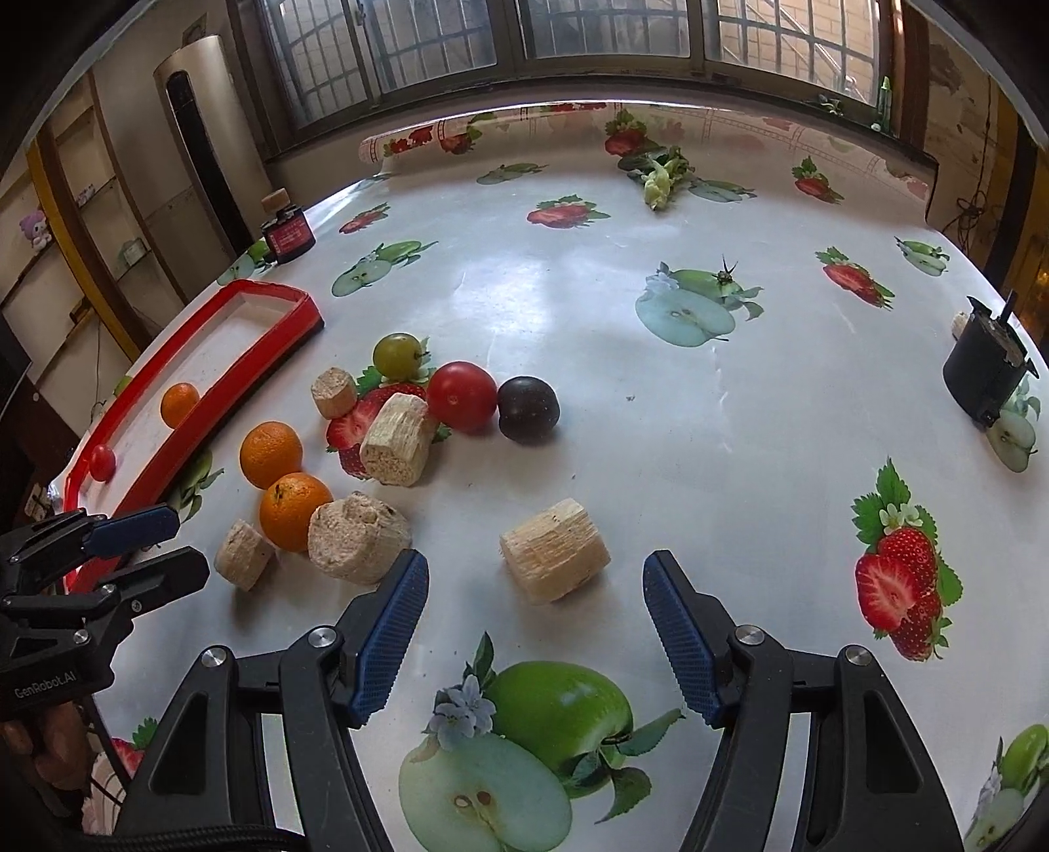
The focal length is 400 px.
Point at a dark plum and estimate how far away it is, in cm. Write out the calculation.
Pixel: (528, 409)
Endpoints: (498, 411), (560, 408)
Size in the image = √((560 - 498)² + (411 - 408)²) = 62 px
Real size ≈ 2.5 cm
Depth = focal length · real size / size in the image = 400 · 2.5 / 62 = 16.1 cm
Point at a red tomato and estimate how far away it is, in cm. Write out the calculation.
Pixel: (462, 396)
Endpoints: (429, 379), (495, 412)
Size in the image = √((495 - 429)² + (412 - 379)²) = 74 px
Real size ≈ 3.3 cm
Depth = focal length · real size / size in the image = 400 · 3.3 / 74 = 17.8 cm
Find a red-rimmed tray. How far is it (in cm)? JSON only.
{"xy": [261, 341], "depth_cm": 21.9}
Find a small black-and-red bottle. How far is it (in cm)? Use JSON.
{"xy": [286, 233], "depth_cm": 36.1}
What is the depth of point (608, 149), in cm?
43.4
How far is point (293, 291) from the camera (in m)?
0.26
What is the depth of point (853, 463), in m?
0.15
